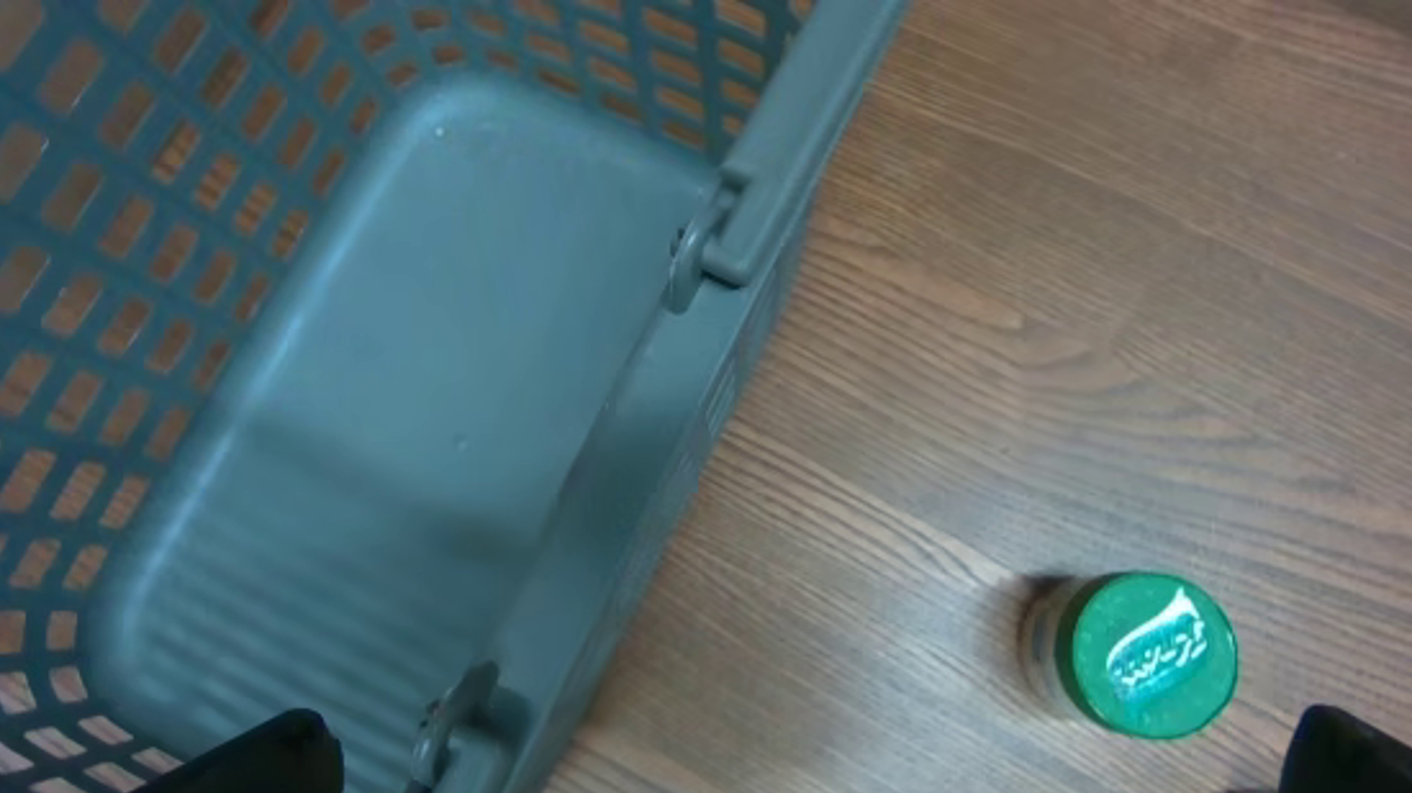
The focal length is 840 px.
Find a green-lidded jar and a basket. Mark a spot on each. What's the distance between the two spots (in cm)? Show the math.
Green-lidded jar: at (1125, 637), depth: about 32.6 cm
Basket: at (378, 239), depth: about 44.1 cm
Offset in the image plane: about 39.6 cm
Depth offset = 44.1 - 32.6 = 11.5 cm
Total distance = sqrt(offset in the image plane^2 + depth offset^2) = sqrt(39.6^2 + 11.5^2) = 41.2 cm
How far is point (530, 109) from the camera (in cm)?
45.2
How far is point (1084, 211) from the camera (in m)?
0.450
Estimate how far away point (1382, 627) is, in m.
0.406
